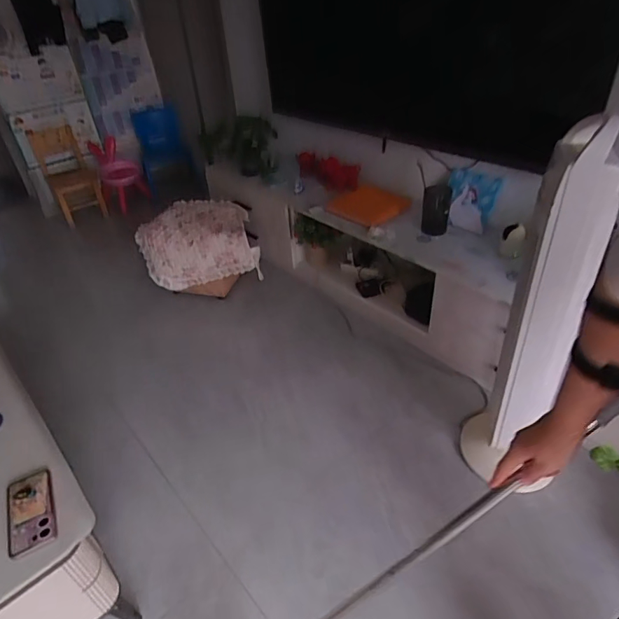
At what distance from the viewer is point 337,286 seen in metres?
1.847

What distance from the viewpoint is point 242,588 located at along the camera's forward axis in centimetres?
109.5

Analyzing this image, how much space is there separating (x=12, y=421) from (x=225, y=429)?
2.049 feet

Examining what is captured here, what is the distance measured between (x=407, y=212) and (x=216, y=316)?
0.907 metres

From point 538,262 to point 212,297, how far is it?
1393 mm

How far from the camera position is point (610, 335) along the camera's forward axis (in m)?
0.470

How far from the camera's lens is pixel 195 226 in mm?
1836

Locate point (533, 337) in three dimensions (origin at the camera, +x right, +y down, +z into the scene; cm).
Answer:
(51.8, 6.4, 103.8)

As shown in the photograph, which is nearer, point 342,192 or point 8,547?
point 8,547

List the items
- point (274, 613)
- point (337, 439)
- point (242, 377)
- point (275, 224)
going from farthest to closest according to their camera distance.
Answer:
point (275, 224) > point (242, 377) > point (337, 439) > point (274, 613)

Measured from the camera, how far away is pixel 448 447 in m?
1.403

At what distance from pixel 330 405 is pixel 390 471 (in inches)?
12.96

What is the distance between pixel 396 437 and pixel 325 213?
2.860ft

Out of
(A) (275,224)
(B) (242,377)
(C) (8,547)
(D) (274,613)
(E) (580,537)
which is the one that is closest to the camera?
(C) (8,547)

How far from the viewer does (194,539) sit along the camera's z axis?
1.168 m

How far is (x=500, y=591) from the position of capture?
113.8 centimetres

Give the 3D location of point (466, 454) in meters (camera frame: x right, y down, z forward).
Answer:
(0.470, 0.434, 1.351)

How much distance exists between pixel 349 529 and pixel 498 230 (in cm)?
106.7

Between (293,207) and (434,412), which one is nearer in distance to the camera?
(434,412)

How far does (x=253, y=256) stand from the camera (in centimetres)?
182.8

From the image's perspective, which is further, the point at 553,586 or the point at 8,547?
the point at 553,586

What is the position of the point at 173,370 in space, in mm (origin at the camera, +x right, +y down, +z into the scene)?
(-510, 227, 1683)

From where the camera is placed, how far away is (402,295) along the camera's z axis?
1738 mm
